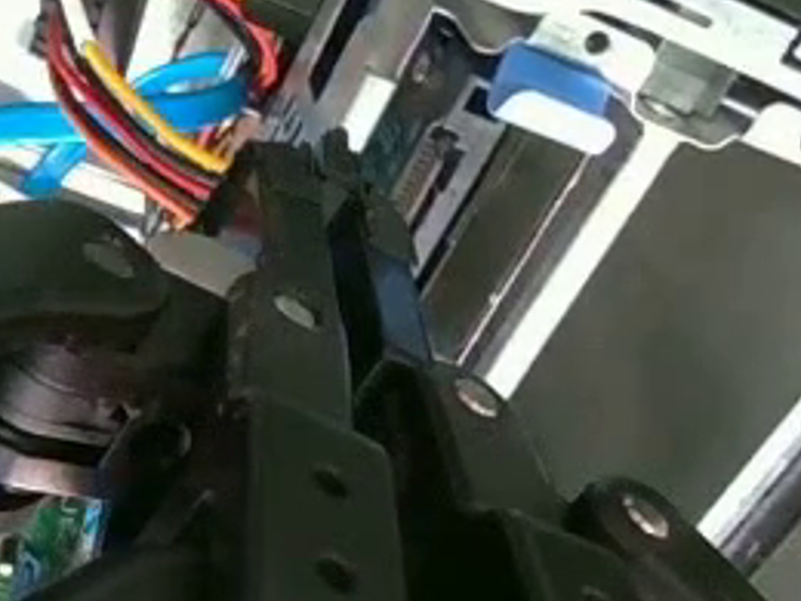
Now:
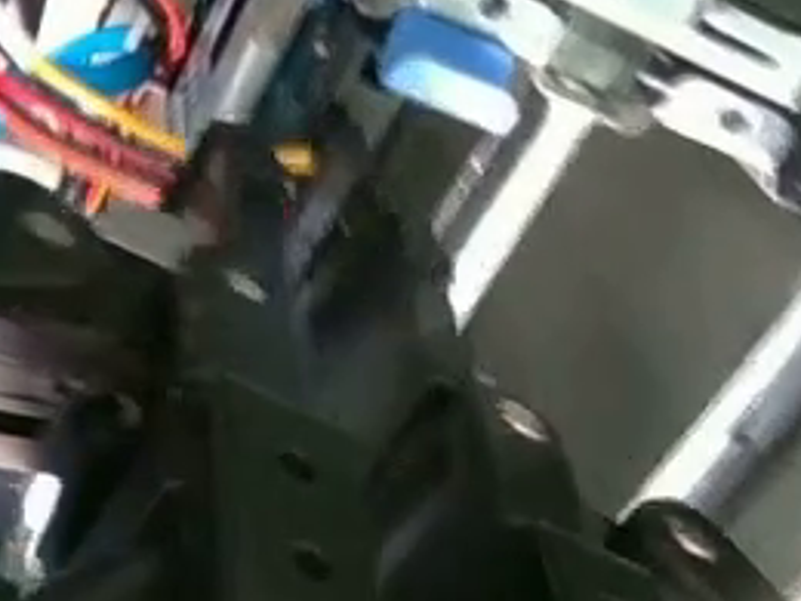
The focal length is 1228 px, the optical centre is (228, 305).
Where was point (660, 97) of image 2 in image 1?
[743, 119]
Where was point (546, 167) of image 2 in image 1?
[638, 185]
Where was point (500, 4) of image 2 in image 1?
[604, 42]
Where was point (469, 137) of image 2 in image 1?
[568, 159]
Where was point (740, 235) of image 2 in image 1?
out of view
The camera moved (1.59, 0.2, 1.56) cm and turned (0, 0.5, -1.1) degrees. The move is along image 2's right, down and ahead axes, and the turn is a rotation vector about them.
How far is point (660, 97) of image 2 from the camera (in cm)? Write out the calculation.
Match in image 1: (743, 119)
Lens distortion: small
With the camera's turn undone = (743, 119) rotated by (0, -0.5, 1.1) degrees = (734, 129)
Shift in x = 734 - 660 = 74 px
Pixels from centre = 734 - 228 = 506 px
Depth = (focal length * move right - pixels from centre * move ahead) / shift = (1228 * 1.59 - 506 * 1.56) / 74 = (1952.52 - 789.36) / 74 = 1163.16 / 74 = 15.7 cm
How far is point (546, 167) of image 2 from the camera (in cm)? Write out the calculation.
Match in image 1: (638, 185)
Lens distortion: small
With the camera's turn undone = (638, 185) rotated by (0, -0.5, 1.1) degrees = (628, 193)
Shift in x = 628 - 546 = 82 px
Pixels from centre = 628 - 228 = 400 px
Depth = (focal length * move right - pixels from centre * move ahead) / shift = (1228 * 1.59 - 400 * 1.56) / 82 = (1952.52 - 624) / 82 = 1328.52 / 82 = 16.2 cm
